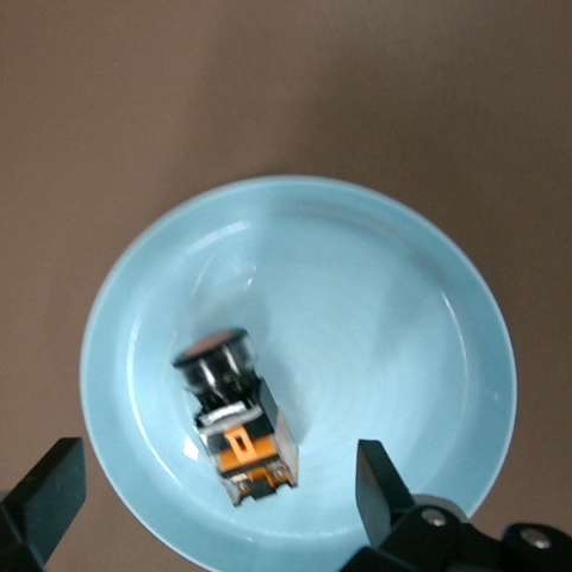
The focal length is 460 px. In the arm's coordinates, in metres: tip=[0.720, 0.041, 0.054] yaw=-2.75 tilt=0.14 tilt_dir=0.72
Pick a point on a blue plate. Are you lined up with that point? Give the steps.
Blue plate: at (372, 321)
Going straight down, the gripper lands at: (232, 436)
Offset right in the image ~ 0.058 m
Offset up in the image ~ 0.042 m
Image right, in the arm's axes = (cos(yaw), sin(yaw)) = (cos(-2.75), sin(-2.75)) = (-0.924, -0.382)
Image up, in the arm's axes = (-sin(yaw), cos(yaw)) = (0.382, -0.924)
Move = offset right * image right + offset up * image up = 0.058 * (-0.924, -0.382) + 0.042 * (0.382, -0.924) = (-0.038, -0.061) m
Goal = tip + move = (0.720, 0.041) + (-0.038, -0.061) = (0.682, -0.020) m
Length of the move = sqrt((-0.038)**2 + (-0.061)**2) = 0.072 m
Lined up (within 0.02 m)? 0.072 >= 0.02, so no
